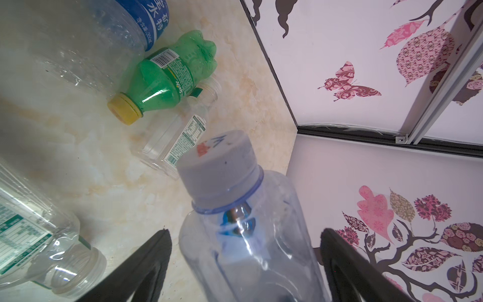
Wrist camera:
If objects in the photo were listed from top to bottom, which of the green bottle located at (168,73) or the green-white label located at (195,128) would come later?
the green-white label
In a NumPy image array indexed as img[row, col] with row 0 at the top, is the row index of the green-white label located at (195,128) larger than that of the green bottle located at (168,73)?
yes
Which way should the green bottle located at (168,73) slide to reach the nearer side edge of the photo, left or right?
left
